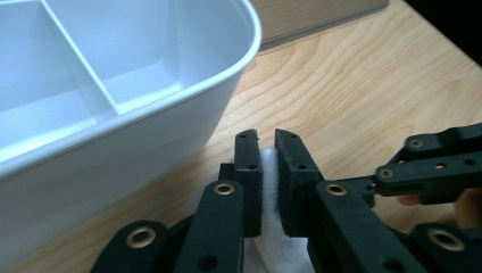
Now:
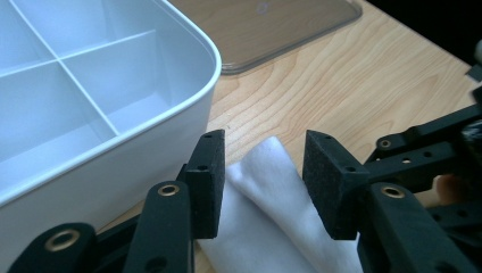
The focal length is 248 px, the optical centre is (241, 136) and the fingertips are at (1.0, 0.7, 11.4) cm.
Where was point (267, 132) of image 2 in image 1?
[284, 122]
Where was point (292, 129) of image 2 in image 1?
[310, 122]
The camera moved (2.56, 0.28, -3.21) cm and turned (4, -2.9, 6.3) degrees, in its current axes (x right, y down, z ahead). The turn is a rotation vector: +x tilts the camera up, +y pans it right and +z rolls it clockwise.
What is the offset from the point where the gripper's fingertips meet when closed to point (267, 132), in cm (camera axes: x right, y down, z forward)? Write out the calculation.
Same point in image 1: (284, 122)
Lens distortion: small
Without the rotation = (284, 122) rotated by (-4, 2.9, -6.3) degrees = (296, 134)
Shift in x = 296 - 267 = 29 px
Pixels from centre = 296 - 241 = 55 px
Depth = (focal length * move right - pixels from centre * move ahead) / shift = (248 * 2.56 - 55 * (-3.21)) / 29 = (634.88 - (-176.55)) / 29 = 811.43 / 29 = 28.0 cm
Right of the camera = (x - centre x) * depth / focal length = (267 - 241) * 28.0 / 248 = 2.9 cm
Down from the camera = (y - centre y) * depth / focal length = (132 - 136) * 28.0 / 248 = -0.5 cm
Offset = (right, down, depth) - fingertips = (2.9, -0.5, 28.0) - (1.0, 0.7, 11.4) = (1.9, -1.2, 16.6) cm
Between the fingers? no
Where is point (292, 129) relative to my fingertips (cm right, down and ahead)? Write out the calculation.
Same point in image 1: (310, 122)
Lens distortion: small
Without the rotation = (310, 122) rotated by (-4, 2.9, -6.3) degrees = (322, 131)
Shift in x = 322 - 292 = 30 px
Pixels from centre = 322 - 241 = 81 px
Depth = (focal length * move right - pixels from centre * move ahead) / shift = (248 * 2.56 - 81 * (-3.21)) / 30 = (634.88 - (-260.01)) / 30 = 894.89 / 30 = 29.8 cm
Right of the camera = (x - centre x) * depth / focal length = (292 - 241) * 29.8 / 248 = 6.1 cm
Down from the camera = (y - centre y) * depth / focal length = (129 - 136) * 29.8 / 248 = -0.8 cm
Offset = (right, down, depth) - fingertips = (6.1, -0.8, 29.8) - (1.0, 0.7, 11.4) = (5.1, -1.5, 18.4) cm
Between the fingers? no
